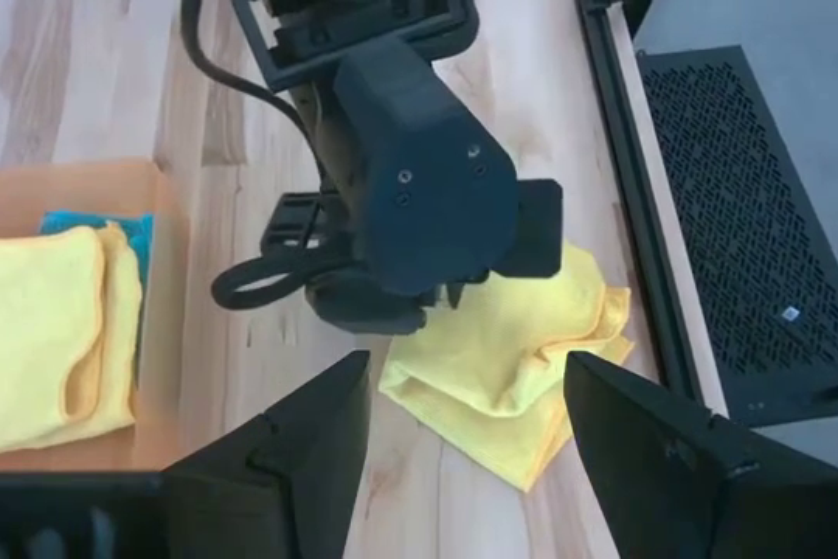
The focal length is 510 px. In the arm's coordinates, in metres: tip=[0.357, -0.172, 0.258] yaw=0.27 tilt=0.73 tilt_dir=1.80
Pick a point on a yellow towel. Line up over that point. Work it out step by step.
Yellow towel: at (472, 374)
Spot straight below the gripper: (423, 444)
Offset right in the image ~ 0.033 m
Offset up in the image ~ 0.044 m
Image right, in the arm's axes = (cos(yaw), sin(yaw)) = (cos(0.27), sin(0.27)) = (0.964, 0.267)
Image up, in the arm's axes = (-sin(yaw), cos(yaw)) = (-0.267, 0.964)
Move = offset right * image right + offset up * image up = 0.033 * (0.964, 0.267) + 0.044 * (-0.267, 0.964) = (0.020, 0.051) m
Target = tip + move = (0.357, -0.172) + (0.020, 0.051) = (0.377, -0.121) m
Length of the move = sqrt(0.020**2 + 0.051**2) = 0.055 m
Lined up before moving (within 0.02 m)? 0.055 >= 0.02, so no
